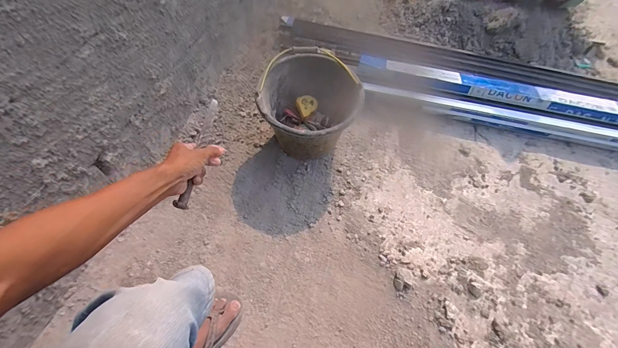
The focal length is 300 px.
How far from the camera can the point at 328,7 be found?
4.419 feet

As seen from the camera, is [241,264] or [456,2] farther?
[456,2]

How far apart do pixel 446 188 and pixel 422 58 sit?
49.3 centimetres

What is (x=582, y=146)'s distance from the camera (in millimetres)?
987

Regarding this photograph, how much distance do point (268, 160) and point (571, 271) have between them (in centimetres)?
88.9

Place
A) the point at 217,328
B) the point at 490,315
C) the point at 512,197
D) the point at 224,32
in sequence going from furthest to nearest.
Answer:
1. the point at 224,32
2. the point at 512,197
3. the point at 490,315
4. the point at 217,328

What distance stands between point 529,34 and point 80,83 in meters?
1.486

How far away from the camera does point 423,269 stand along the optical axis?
0.773 metres

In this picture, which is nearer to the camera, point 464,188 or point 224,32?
point 464,188

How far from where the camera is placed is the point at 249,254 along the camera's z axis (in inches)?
31.06

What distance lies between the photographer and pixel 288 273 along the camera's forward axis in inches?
30.19

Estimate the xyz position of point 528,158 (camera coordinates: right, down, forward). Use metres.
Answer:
(0.714, -0.049, 0.967)

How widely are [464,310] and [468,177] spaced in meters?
0.395

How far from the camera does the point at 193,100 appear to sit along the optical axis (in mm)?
967

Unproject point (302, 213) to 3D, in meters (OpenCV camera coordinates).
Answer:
(-0.020, 0.113, 0.851)

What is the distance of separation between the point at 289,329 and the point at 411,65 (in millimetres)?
917

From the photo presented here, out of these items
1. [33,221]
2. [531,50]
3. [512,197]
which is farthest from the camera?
[531,50]

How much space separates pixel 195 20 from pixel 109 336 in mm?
860

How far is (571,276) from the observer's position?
0.783 meters

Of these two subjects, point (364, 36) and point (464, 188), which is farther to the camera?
point (364, 36)

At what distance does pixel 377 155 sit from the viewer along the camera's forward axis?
96.1 centimetres

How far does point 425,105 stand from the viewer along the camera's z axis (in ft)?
3.196

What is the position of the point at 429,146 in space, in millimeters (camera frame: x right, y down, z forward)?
(394, -89, 973)
